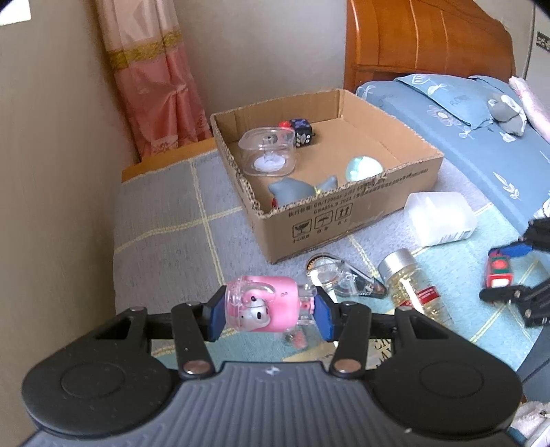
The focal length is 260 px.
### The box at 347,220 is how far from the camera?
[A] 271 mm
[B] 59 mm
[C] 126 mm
[A]

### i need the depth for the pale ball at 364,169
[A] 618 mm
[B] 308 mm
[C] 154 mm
[B]

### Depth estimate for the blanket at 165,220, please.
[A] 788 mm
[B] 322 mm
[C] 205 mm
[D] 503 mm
[B]

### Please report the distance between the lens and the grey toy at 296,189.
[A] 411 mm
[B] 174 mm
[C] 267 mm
[C]

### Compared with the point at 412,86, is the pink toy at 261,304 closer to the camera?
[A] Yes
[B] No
[A]

